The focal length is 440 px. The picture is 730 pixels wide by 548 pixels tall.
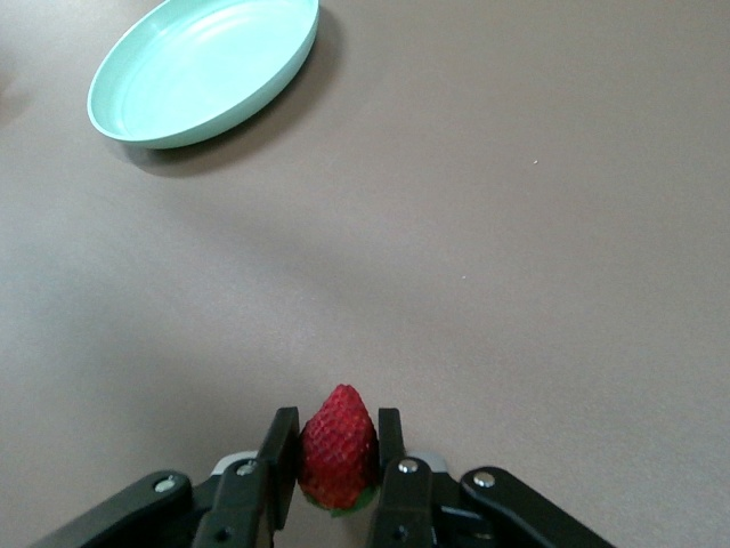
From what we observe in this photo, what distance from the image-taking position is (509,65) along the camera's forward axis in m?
0.264

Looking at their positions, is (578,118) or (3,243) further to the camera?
(3,243)

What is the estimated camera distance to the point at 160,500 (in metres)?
0.104

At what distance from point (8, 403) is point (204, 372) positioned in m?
0.125

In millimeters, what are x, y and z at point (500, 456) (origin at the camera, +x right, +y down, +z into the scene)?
(51, 69, 168)

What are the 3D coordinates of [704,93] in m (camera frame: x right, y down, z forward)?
(0.168, -0.091, 0.219)

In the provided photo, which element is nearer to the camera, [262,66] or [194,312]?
[194,312]

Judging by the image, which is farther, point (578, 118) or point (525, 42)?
point (525, 42)

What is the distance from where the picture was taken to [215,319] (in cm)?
23.4

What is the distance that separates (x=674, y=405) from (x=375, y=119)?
0.698 ft

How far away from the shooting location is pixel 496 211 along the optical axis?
21.9 cm

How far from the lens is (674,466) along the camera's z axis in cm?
15.2

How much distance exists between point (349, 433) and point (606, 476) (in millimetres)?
94

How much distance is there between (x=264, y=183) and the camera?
273mm

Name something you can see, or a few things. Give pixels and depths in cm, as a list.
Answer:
- strawberry [338,448]: 13.8 cm

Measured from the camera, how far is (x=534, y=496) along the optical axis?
10.4 centimetres

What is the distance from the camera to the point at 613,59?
24.5cm
